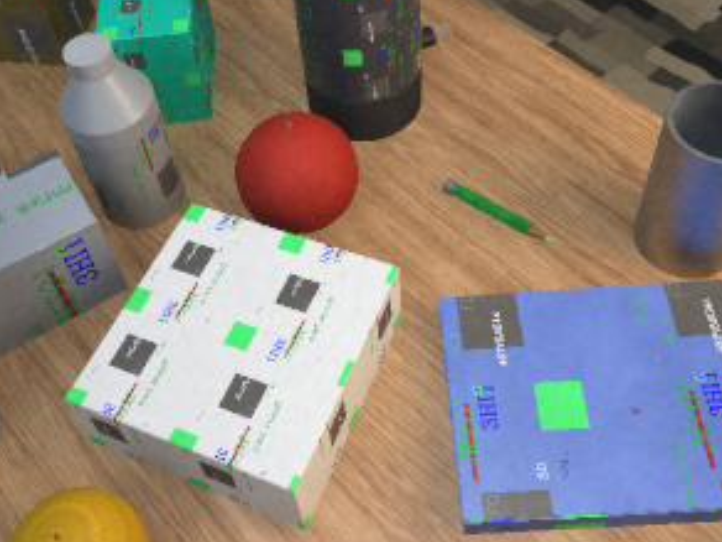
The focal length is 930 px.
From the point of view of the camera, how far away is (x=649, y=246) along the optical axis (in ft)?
1.98

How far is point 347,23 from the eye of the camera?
0.59m

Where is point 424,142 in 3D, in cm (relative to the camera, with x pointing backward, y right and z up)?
(-68.5, 4.7, 9.6)

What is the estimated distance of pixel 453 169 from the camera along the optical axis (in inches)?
26.34

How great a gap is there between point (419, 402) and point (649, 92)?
4.610 ft

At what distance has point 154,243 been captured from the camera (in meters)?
0.65

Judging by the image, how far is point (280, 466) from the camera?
48.8 centimetres

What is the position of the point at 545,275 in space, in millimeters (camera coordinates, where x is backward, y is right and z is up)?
(-613, 121, -3)

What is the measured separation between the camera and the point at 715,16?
1910 mm

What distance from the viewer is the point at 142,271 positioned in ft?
2.08

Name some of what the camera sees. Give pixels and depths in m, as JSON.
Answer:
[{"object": "box", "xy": [241, 362], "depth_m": 0.524}, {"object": "book", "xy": [636, 409], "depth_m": 0.538}]

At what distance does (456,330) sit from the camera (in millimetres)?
573
